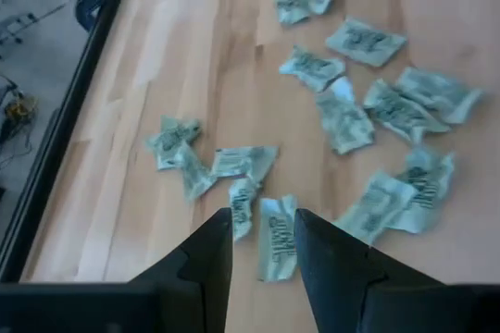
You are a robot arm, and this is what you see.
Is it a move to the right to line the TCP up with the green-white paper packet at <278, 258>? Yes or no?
yes
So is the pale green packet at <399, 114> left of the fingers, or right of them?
Right, no doubt.
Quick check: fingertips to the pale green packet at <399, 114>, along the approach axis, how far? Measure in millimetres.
The pale green packet at <399, 114>: 104 millimetres.
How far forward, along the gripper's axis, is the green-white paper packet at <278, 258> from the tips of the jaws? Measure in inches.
Something like 2.9 inches.
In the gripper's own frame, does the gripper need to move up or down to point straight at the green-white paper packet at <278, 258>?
Go down.
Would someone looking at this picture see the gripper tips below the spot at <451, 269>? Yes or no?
No.
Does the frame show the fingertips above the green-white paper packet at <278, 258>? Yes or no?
Yes.
